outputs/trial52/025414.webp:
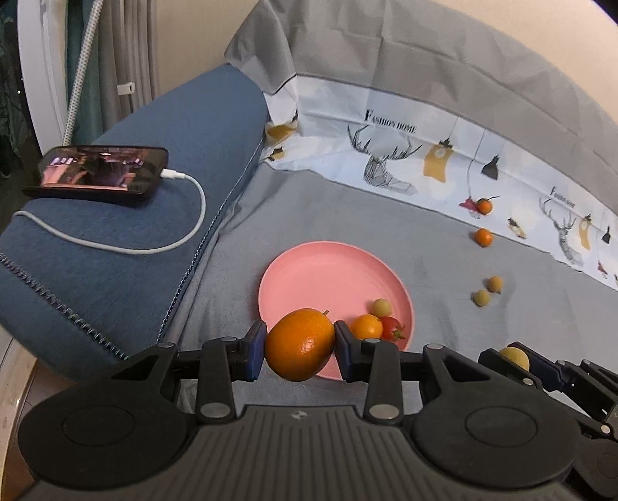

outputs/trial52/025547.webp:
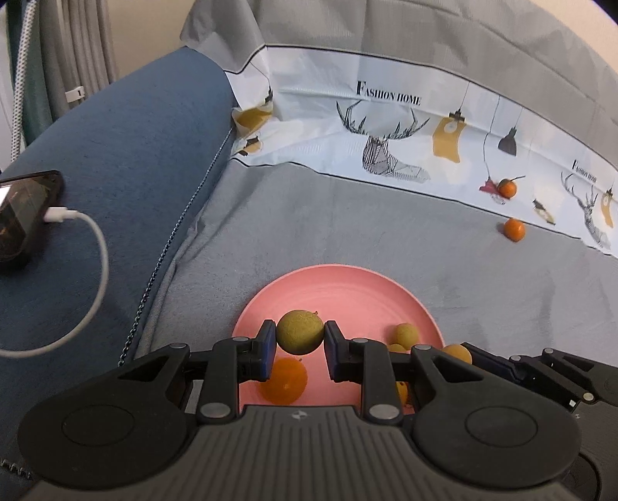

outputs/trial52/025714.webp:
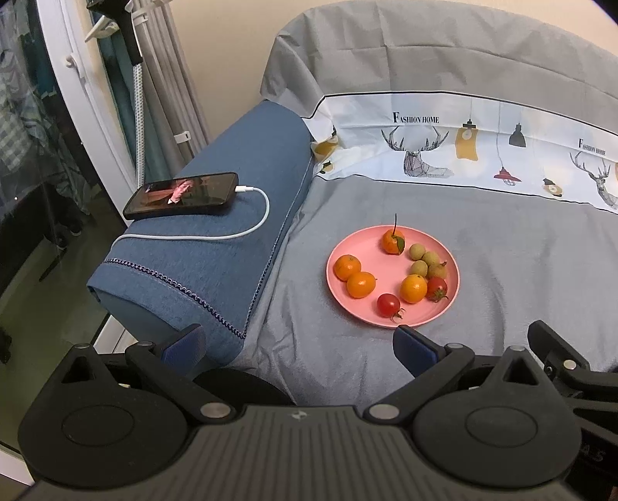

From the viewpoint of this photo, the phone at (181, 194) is 35.1cm away.
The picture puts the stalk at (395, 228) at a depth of 46.5cm.
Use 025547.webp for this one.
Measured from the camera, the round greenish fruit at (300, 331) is 13.4cm away.
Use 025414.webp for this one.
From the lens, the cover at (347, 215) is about 49.3cm away.
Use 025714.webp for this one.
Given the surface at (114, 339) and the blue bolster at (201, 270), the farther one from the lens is the surface at (114, 339).
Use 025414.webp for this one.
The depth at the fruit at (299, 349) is 12.1cm.
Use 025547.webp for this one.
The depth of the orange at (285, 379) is 20.8cm.
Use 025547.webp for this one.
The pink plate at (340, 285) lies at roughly 28.8cm from the camera.
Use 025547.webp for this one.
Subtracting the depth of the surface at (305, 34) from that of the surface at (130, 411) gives -33.5cm.
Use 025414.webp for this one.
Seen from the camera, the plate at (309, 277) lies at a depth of 38.0cm.
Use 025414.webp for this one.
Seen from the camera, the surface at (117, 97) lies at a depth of 55.9cm.
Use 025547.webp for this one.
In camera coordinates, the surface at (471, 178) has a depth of 47.0cm.
